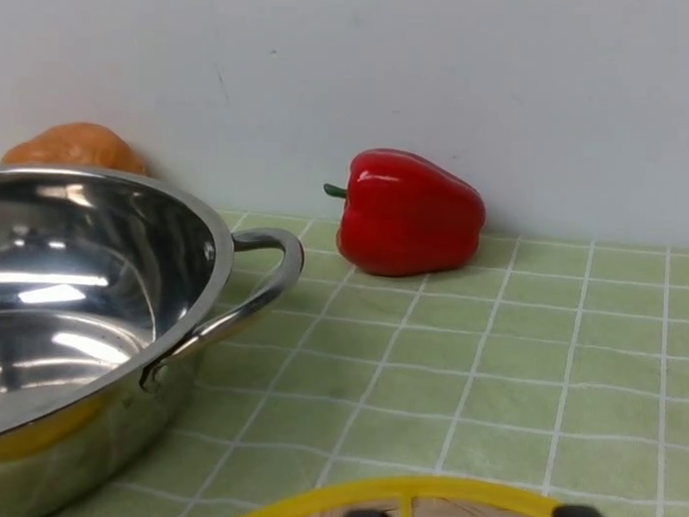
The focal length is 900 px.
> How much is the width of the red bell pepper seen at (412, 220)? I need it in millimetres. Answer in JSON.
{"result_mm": 83}
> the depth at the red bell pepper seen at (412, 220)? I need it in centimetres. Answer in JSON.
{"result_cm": 51.0}
